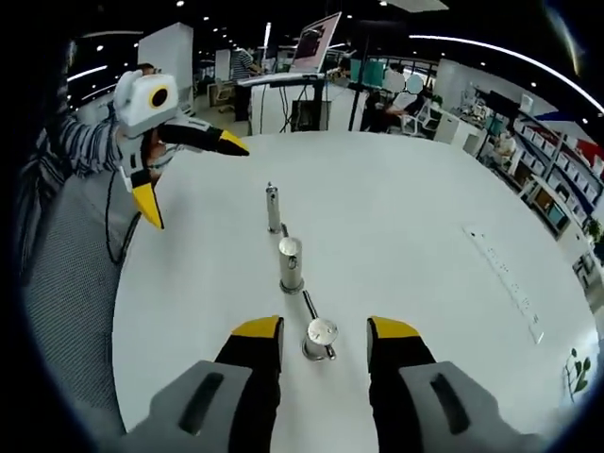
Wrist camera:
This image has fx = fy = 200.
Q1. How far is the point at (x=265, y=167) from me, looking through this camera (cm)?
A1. Close to 37.9 centimeters.

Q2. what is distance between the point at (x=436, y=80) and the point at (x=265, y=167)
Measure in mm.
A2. approx 5827 millimeters

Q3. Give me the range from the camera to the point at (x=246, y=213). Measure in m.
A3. It's 0.283 meters away.

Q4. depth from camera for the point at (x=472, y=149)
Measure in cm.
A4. Depth: 244.2 centimeters.

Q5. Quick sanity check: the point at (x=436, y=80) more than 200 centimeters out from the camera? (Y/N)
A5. Y

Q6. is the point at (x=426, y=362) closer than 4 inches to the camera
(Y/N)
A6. Y

